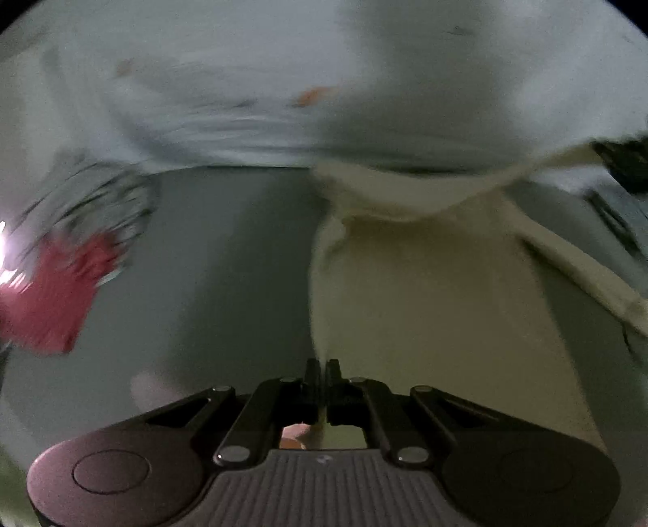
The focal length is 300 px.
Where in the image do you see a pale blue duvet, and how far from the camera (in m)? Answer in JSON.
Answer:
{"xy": [284, 93], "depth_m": 0.462}

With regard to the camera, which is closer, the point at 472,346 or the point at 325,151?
the point at 472,346

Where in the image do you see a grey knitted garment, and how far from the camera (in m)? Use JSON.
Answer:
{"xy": [85, 207], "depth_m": 0.421}

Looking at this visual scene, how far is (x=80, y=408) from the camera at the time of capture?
0.290 meters

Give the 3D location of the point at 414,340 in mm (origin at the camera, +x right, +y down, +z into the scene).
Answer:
(94, 51, 305)

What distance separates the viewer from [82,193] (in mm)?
413

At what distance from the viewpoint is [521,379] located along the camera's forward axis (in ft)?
0.897

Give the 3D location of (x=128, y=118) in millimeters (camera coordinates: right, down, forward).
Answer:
(-480, -424, 534)

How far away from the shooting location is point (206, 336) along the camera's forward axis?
35.0 centimetres

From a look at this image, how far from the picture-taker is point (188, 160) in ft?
1.992

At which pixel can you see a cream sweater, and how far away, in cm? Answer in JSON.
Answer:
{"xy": [438, 292], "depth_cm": 35.0}

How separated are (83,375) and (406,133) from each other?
654 millimetres

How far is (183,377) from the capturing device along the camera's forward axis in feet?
1.034

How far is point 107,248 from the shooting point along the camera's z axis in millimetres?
440

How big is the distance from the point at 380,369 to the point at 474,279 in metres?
0.187

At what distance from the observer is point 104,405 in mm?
296

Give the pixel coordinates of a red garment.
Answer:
(49, 300)

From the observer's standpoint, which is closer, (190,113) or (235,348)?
(235,348)

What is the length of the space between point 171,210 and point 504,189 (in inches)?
27.16

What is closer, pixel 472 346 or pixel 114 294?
pixel 472 346

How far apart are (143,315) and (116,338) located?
0.056 metres
